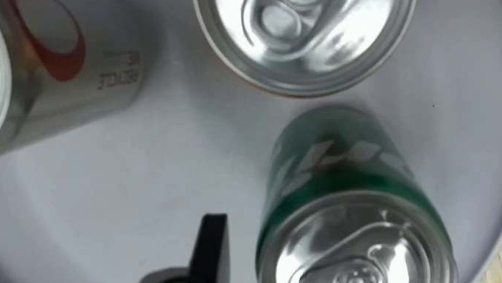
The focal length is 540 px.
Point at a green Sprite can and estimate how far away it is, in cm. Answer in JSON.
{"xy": [357, 271], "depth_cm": 14.8}
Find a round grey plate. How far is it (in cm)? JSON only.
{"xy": [79, 212], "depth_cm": 26.1}
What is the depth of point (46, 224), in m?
0.263
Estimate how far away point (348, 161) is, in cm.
15.9
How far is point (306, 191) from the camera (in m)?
0.150
